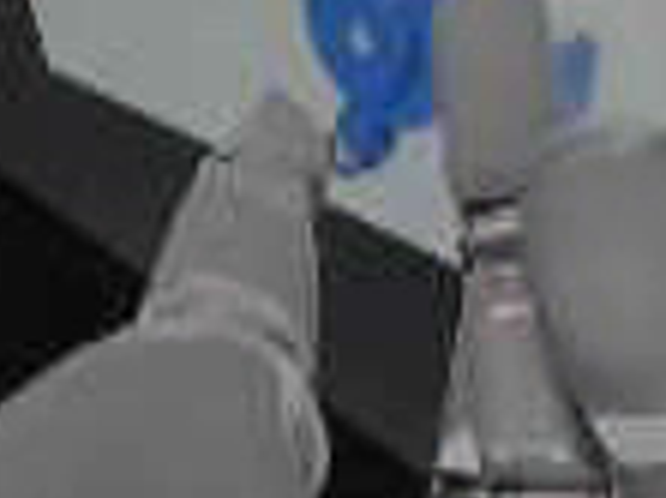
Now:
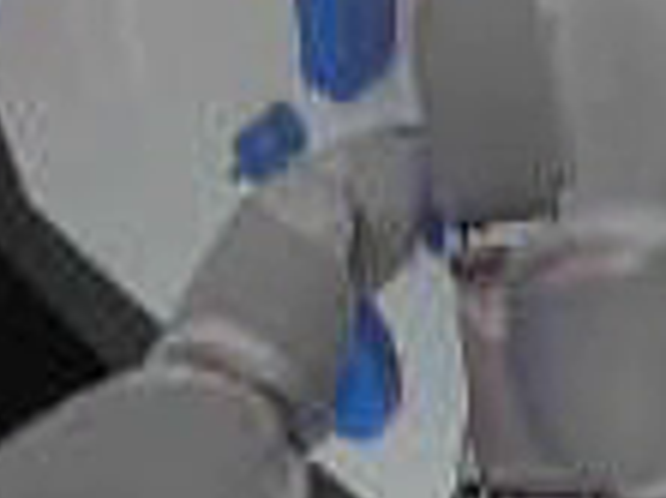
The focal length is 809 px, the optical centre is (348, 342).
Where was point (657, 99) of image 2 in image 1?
out of view
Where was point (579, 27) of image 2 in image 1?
out of view
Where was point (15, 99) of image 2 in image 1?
out of view
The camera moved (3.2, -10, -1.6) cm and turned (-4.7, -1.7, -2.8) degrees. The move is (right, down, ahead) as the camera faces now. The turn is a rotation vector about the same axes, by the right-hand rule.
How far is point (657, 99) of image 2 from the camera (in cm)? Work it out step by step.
Same point in image 1: out of view, so can't triangulate
Estimated depth ~ 12.8 cm
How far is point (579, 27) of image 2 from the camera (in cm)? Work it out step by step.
Same point in image 1: out of view, so can't triangulate
Estimated depth ~ 12.8 cm
